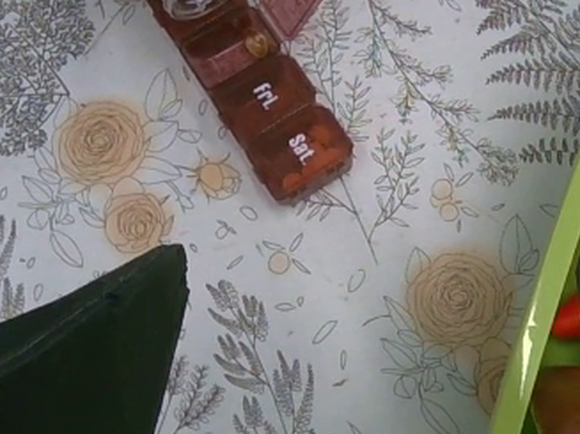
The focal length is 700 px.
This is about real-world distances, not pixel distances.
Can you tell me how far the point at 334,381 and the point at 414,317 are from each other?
0.136ft

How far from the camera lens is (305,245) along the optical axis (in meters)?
0.301

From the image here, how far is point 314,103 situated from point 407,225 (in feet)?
0.214

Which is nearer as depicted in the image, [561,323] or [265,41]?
[561,323]

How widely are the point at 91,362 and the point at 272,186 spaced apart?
183 millimetres

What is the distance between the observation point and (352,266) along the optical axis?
0.296 metres

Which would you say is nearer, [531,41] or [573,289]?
[573,289]

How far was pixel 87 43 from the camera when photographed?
13.21 inches

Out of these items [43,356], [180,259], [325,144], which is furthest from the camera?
[325,144]

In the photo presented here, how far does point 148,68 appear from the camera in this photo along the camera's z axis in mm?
329

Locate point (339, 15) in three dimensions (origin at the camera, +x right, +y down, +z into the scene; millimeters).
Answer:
(23, -95, 324)

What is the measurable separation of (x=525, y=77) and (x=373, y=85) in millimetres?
70

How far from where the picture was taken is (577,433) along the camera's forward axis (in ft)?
0.705

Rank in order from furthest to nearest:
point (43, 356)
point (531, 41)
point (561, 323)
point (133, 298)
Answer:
1. point (531, 41)
2. point (561, 323)
3. point (133, 298)
4. point (43, 356)

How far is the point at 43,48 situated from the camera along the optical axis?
337 millimetres

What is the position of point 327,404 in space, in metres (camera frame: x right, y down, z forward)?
(0.016, 0.075, 0.285)

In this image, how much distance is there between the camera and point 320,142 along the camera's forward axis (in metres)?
0.286

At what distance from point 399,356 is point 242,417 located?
0.221 ft

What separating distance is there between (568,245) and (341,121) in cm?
13.2

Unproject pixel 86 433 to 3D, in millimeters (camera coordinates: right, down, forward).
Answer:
(-29, 31, 108)

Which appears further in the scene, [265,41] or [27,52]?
[27,52]

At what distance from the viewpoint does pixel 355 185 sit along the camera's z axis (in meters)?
0.304

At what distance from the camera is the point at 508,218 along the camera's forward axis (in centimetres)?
29.3
